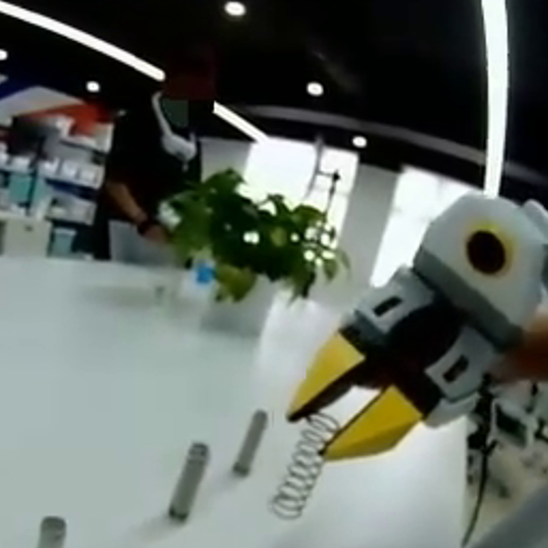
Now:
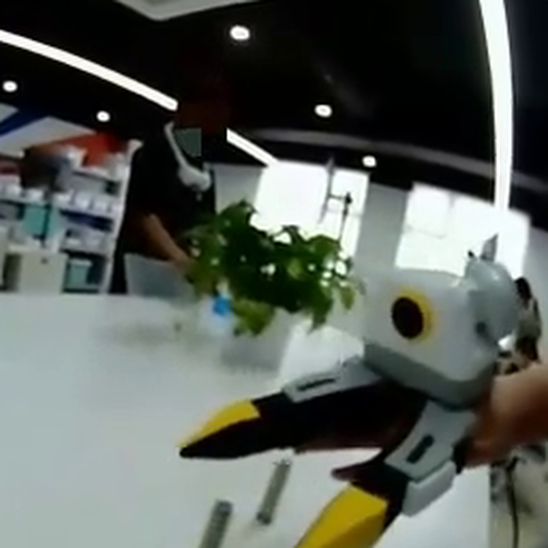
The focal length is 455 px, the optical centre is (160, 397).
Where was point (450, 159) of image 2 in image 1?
[441, 144]
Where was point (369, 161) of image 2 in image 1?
[359, 141]
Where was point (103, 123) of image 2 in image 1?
[93, 93]
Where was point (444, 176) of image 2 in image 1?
[434, 160]
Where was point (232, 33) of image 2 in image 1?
[227, 8]
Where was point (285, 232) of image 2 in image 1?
[270, 201]
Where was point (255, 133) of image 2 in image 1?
[246, 109]
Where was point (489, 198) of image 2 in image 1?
[478, 184]
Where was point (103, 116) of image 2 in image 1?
[93, 86]
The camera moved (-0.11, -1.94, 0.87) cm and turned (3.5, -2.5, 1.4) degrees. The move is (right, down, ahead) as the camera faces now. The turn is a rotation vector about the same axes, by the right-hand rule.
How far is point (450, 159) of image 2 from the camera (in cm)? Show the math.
In image 1: (441, 144)
Lens distortion: too large to triangulate
Depth ~ 338.0 cm
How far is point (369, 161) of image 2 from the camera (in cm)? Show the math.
In image 1: (359, 141)
Lens distortion: too large to triangulate
Depth ~ 438.5 cm
